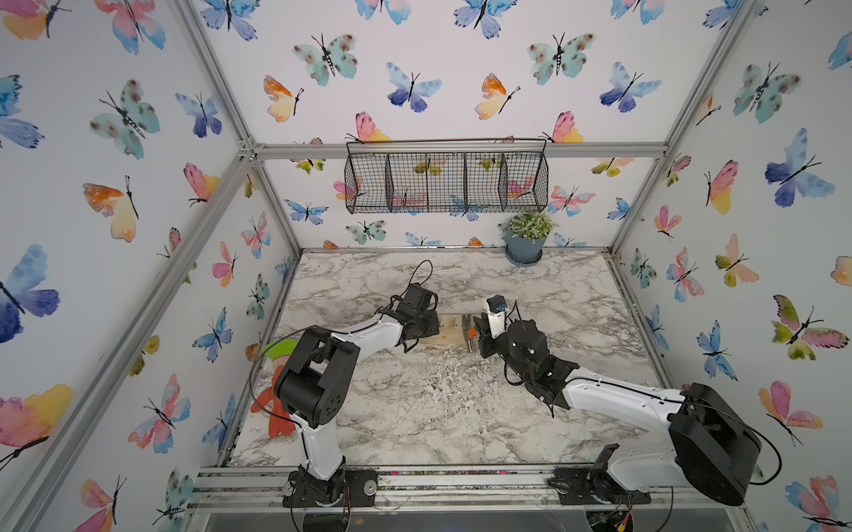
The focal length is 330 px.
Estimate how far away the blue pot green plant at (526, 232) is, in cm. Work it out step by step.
Endpoints: (506, 223), (545, 240)
Real size: about 14.0 cm
Size in pixels = sqrt((545 - 506)^2 + (240 - 223)^2) = 43 px
Depth = focal length * real size / size in pixels = 330 * 14.0 / 43 = 107.4 cm
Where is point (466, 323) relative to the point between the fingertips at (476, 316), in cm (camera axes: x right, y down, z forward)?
-1.5, 3.3, 12.7
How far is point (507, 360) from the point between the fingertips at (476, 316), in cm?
16.0
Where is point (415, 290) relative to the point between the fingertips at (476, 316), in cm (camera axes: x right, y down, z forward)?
-14.8, -6.5, -5.2
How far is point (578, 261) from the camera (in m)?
1.205
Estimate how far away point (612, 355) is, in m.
0.968
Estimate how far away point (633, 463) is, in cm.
58.4
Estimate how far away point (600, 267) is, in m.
1.185
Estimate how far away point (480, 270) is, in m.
1.177
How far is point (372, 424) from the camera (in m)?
0.847
